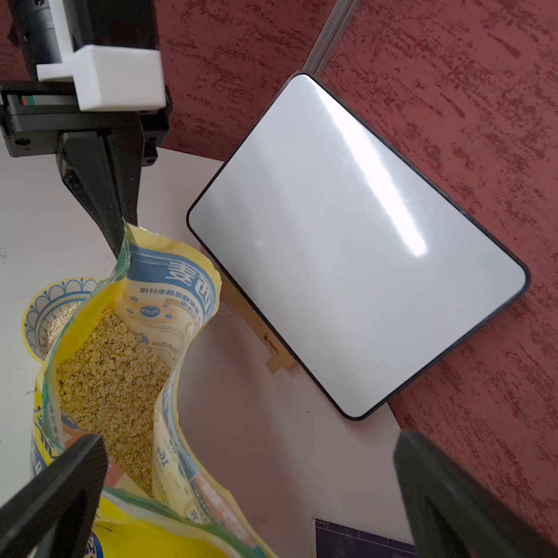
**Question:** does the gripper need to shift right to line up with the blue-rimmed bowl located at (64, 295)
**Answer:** No

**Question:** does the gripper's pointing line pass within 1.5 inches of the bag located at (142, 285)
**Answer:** No

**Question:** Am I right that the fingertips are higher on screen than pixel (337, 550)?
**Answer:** Yes

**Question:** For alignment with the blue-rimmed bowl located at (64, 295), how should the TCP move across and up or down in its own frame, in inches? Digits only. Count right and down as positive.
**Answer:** [-9.4, 4.6]

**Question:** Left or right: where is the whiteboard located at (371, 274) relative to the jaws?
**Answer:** right

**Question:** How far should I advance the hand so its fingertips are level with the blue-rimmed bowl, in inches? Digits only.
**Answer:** 11.2

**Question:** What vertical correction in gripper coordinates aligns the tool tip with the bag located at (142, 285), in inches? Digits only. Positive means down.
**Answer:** 0.8

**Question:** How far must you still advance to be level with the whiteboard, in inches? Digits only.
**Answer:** 13.3

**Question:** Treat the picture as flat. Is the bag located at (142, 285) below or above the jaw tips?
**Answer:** Above

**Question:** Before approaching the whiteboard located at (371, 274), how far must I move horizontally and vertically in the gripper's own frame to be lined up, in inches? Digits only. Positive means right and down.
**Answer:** [6.8, 4.4]

